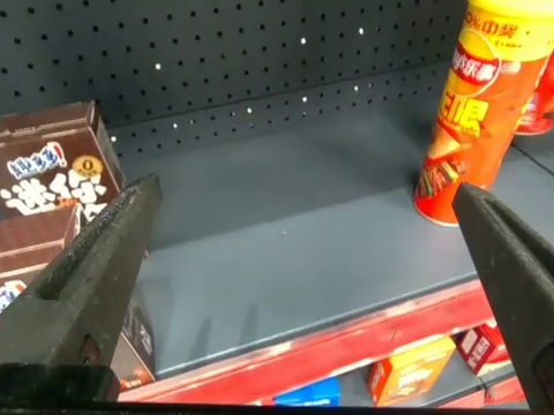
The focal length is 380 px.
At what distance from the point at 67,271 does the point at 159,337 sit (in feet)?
0.77

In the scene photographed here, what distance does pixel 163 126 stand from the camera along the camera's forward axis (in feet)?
1.56

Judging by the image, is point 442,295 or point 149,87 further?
point 149,87

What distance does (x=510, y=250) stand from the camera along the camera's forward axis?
0.303 ft

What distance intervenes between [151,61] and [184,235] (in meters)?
0.21

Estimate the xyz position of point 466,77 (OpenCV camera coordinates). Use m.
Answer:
(0.147, -0.101, 0.291)

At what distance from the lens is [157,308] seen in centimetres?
31.3

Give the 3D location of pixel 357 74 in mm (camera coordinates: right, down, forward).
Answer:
(106, -177, 500)

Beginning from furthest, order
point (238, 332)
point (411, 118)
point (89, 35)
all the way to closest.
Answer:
point (411, 118)
point (89, 35)
point (238, 332)

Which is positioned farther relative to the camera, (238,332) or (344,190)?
(344,190)

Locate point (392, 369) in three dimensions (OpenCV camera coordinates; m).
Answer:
(0.168, 0.235, 0.539)

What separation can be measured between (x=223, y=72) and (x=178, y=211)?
180 mm

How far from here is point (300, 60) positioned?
46.7 cm

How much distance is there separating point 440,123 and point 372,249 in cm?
13.1

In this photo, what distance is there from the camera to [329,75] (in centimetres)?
49.0

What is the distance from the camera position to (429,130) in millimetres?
503

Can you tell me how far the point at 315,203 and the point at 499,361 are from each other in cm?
48.5

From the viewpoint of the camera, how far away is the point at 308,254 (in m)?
0.36

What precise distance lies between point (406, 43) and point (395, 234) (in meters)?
0.27

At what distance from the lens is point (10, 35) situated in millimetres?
381

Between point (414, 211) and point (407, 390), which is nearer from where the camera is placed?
point (414, 211)

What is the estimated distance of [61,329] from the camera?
0.228 ft

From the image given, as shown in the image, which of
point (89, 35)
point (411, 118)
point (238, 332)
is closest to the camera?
point (238, 332)
